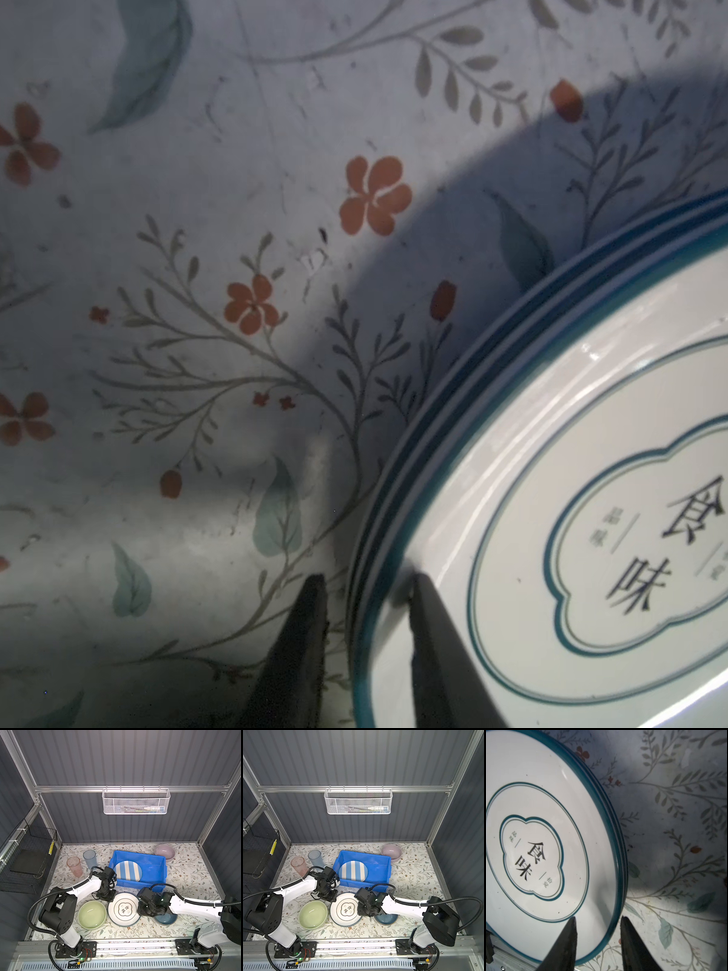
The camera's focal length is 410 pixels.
**Along the direction of approach, how far does the white plate at (664, 504) lie ahead of the tips?
a. 1.4 cm
b. 2.7 cm**
b.

**Tell me the sideways offset of the white plate at (664, 504) relative to the end effector.
a. 8.9 cm to the left
b. 8.9 cm to the right**
b.

